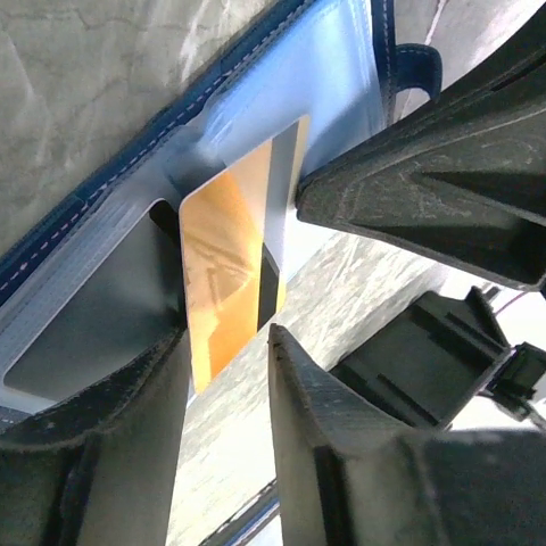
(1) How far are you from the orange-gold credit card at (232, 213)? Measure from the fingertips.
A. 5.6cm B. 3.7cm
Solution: B. 3.7cm
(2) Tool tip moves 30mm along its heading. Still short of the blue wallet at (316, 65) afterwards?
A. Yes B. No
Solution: A. Yes
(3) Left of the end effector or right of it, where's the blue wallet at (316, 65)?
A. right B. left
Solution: A. right
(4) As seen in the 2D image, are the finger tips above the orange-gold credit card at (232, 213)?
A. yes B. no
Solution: B. no
